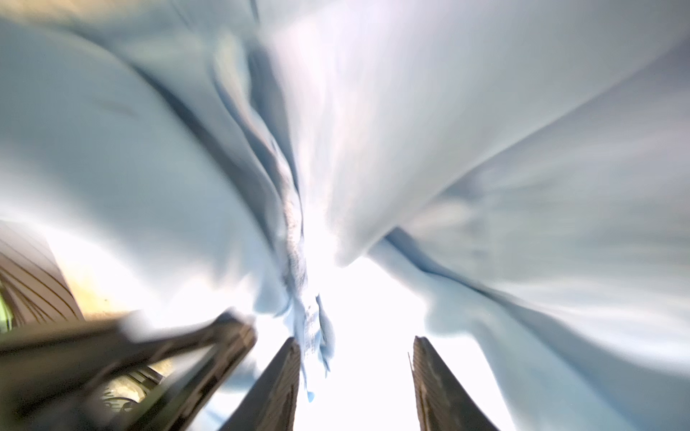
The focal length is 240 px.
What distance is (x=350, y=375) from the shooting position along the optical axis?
0.522ft

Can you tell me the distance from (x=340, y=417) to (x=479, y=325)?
137mm

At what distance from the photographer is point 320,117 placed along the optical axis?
9.5 centimetres

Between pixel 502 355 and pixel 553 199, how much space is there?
0.068 meters

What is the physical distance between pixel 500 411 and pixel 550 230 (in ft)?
0.288

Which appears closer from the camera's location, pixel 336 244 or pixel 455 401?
pixel 455 401

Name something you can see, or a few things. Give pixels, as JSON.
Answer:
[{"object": "blurred light blue shirt", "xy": [486, 130]}]

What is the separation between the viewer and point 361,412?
0.552ft

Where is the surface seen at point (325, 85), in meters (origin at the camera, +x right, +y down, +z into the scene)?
(-0.010, -0.043, 0.089)

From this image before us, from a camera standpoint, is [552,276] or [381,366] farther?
[381,366]

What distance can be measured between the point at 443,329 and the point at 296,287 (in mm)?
82

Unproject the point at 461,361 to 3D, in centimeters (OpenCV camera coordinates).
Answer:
(5.2, 6.7, 11.7)

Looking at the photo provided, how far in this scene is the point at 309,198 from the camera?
0.384ft

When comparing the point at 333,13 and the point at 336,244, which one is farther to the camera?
the point at 336,244

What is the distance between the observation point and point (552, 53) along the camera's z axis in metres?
0.074

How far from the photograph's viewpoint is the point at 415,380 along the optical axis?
9.6 centimetres

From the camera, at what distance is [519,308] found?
0.337ft

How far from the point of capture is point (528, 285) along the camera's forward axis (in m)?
0.097
